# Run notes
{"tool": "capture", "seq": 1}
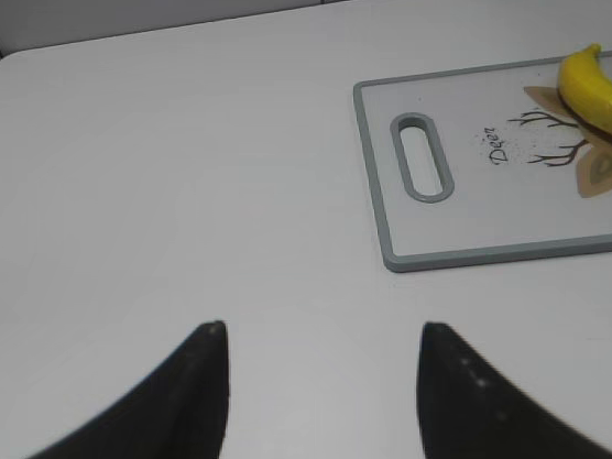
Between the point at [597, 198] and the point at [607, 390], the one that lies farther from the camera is the point at [597, 198].
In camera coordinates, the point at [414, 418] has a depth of 0.334 m.
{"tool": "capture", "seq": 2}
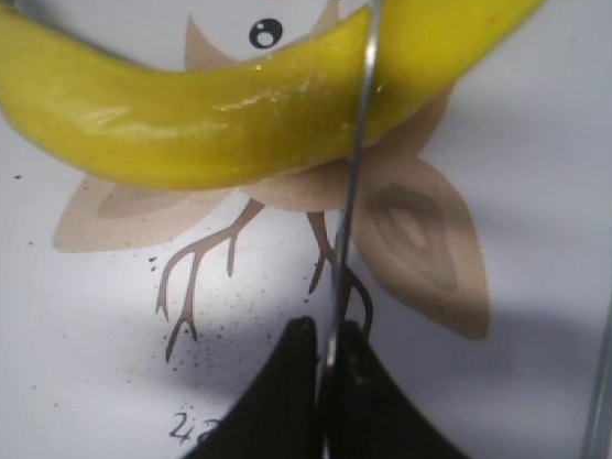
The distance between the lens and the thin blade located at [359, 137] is 0.139 m.
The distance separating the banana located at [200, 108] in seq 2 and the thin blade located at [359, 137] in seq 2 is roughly 0.041 m.
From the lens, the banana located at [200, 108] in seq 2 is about 0.136 m away.
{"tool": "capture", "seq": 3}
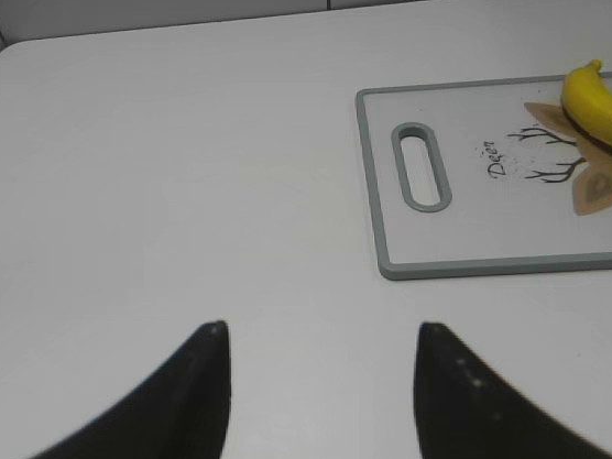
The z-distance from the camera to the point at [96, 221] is 0.458 m.
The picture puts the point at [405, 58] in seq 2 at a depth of 0.137 m.
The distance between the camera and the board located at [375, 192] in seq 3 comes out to 0.448 m.
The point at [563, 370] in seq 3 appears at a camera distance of 0.351 m.
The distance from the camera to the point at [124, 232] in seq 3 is 0.448 m.
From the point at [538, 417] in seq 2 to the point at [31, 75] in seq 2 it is 0.175 m.
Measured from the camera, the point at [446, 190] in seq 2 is 0.168 m away.
